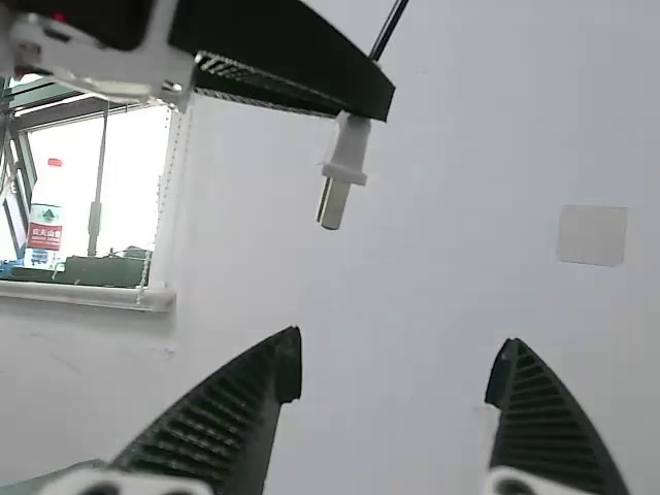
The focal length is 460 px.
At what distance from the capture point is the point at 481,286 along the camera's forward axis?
0.480 meters

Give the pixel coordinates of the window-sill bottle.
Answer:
(46, 221)

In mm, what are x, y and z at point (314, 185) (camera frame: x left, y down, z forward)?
(34, -81, 601)

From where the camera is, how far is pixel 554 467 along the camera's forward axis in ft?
0.281

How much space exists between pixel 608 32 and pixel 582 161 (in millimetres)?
127

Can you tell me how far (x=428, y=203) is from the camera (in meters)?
0.517

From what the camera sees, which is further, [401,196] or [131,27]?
[401,196]

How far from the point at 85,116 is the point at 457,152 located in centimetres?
74.6

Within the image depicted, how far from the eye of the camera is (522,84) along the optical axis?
0.483m

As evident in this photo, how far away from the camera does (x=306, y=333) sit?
0.583 m

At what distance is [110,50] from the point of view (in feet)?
0.307

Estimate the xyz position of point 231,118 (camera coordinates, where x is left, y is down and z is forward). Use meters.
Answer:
(0.160, -0.190, 0.683)

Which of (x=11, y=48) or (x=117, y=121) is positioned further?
(x=117, y=121)

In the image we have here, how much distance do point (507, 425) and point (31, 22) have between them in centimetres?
12.5

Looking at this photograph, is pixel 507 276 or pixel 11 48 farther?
pixel 507 276

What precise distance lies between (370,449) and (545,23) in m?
0.492

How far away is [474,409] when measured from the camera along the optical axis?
473 millimetres

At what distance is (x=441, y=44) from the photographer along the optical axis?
531 mm
